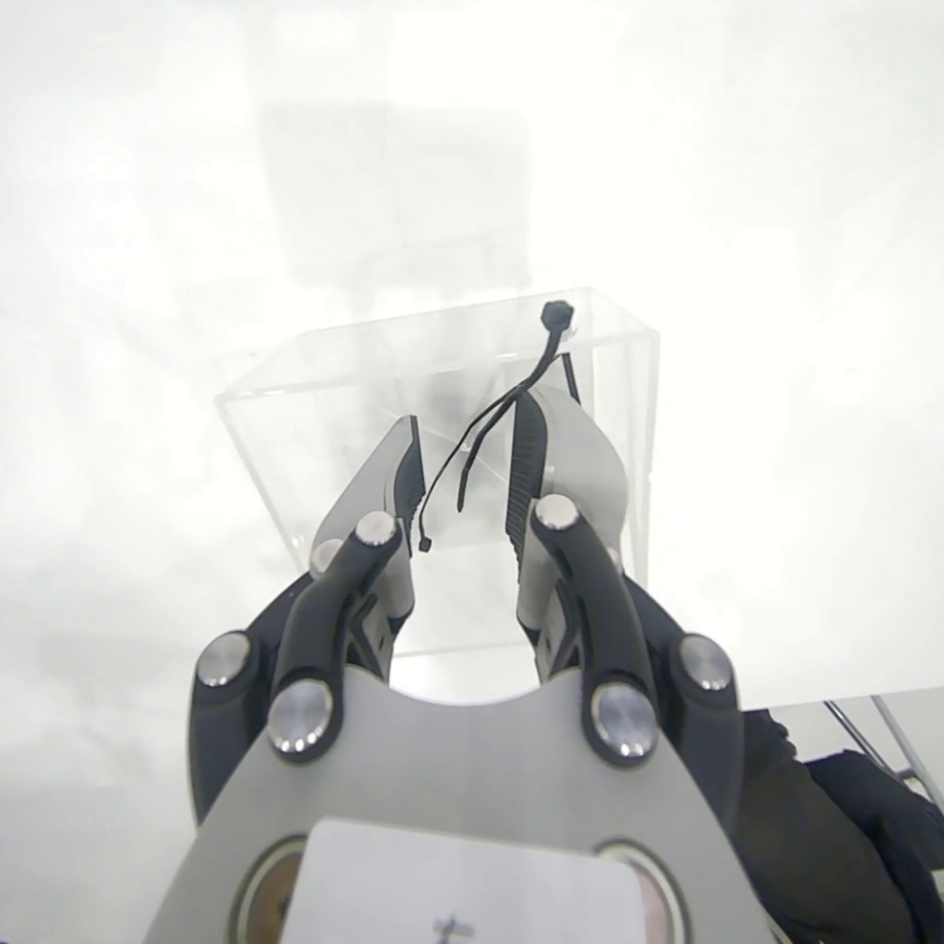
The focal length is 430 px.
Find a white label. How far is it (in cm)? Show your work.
Pixel: (370, 887)
Opposite edges: (296, 885), (638, 885)
Apparent span = 638 - 296 = 342 px
Actual span ≈ 3.6 cm
Distance = focal length * actual span / apparent span = 430 * 3.6 / 342 = 4.5 cm
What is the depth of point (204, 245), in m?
0.118
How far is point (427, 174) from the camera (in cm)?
10.9
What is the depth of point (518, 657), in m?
0.207
